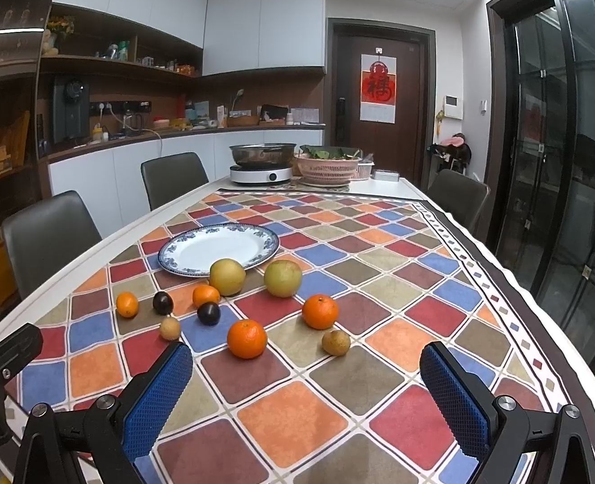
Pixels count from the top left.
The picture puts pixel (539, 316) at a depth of 29 centimetres.
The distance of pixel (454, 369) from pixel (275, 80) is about 254 centimetres.
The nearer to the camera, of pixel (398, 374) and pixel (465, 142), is pixel (398, 374).
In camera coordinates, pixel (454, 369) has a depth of 8 centimetres.
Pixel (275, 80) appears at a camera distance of 214 centimetres.
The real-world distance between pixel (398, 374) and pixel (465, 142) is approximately 243 centimetres.
